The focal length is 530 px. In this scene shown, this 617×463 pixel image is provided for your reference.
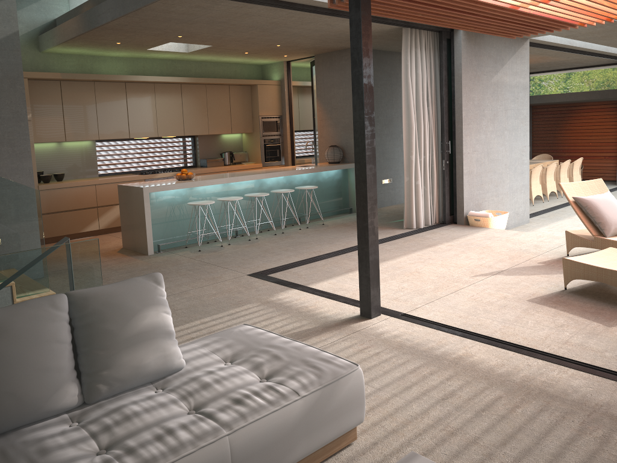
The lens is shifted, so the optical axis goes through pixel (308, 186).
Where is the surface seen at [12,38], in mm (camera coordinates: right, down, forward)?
(-3216, -1609, 5795)

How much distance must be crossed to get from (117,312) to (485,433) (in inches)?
74.4

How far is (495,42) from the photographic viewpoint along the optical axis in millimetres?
8534

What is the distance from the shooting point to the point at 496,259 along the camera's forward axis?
19.9 ft

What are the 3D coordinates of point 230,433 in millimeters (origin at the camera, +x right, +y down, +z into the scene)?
(-304, 961, 2073)

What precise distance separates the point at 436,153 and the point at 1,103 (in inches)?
230

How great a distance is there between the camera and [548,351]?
142 inches

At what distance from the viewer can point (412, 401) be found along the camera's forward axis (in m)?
3.00

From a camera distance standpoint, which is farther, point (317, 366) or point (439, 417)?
point (439, 417)

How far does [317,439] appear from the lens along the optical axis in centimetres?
239

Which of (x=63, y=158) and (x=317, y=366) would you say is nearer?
(x=317, y=366)

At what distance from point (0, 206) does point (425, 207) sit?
567 cm

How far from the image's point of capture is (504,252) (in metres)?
6.34

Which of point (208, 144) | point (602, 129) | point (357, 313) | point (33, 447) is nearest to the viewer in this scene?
point (33, 447)

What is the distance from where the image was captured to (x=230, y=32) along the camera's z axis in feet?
24.5

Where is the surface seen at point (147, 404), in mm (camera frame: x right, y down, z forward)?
(-693, 934, 2289)

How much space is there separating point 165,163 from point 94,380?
810cm

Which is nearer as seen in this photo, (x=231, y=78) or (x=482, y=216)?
(x=482, y=216)

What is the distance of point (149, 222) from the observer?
22.9 ft

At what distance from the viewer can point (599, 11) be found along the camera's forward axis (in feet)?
20.9

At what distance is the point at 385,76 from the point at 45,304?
28.2ft

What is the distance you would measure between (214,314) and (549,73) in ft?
51.6

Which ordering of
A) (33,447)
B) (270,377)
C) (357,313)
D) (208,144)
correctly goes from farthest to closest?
(208,144) > (357,313) > (270,377) > (33,447)
